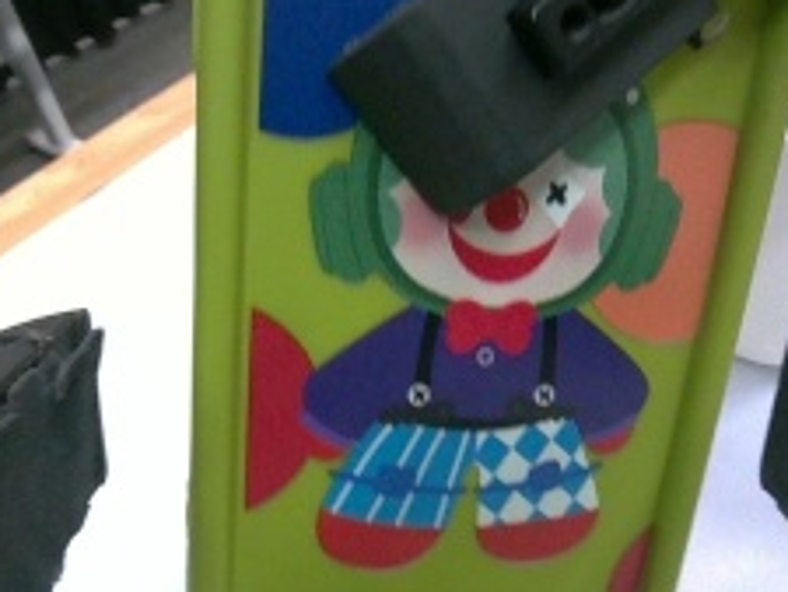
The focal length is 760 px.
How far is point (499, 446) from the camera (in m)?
0.099
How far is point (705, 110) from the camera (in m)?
0.091
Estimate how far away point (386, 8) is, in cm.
8.1
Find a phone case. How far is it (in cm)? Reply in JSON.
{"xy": [464, 362], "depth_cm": 9.5}
